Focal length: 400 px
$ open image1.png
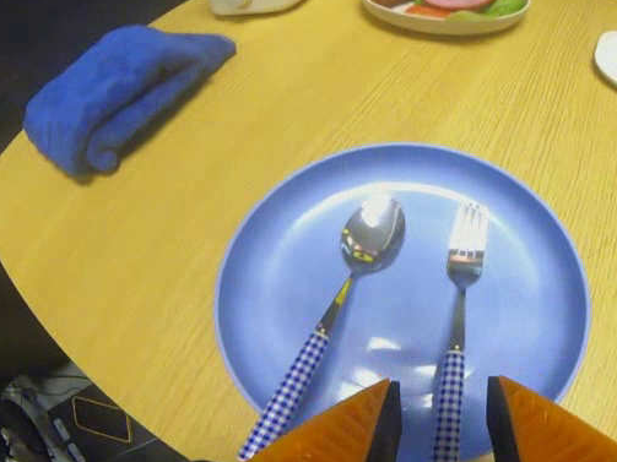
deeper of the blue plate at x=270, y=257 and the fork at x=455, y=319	the blue plate
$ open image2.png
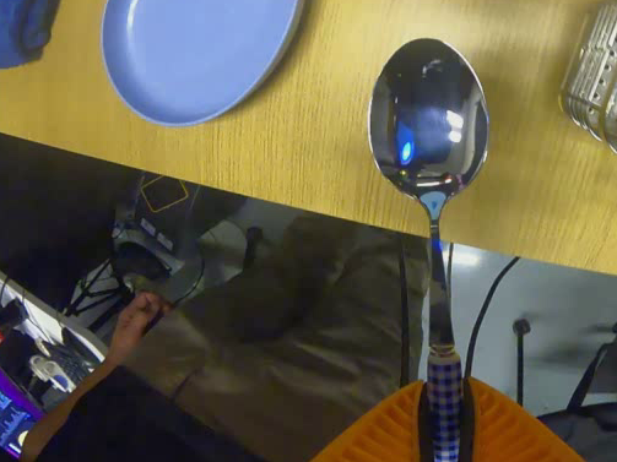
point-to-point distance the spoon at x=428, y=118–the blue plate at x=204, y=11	23.7 cm
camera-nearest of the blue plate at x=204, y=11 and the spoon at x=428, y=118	the spoon
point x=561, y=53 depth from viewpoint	19.3 cm
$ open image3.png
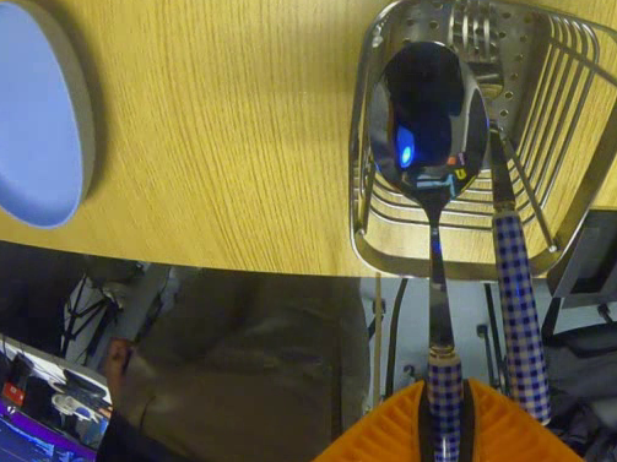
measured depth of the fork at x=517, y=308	12.1 cm
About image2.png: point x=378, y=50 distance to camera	24.1 cm
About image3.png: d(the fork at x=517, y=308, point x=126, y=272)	170.0 cm
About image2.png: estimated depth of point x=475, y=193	26.4 cm
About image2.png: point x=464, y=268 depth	119.8 cm
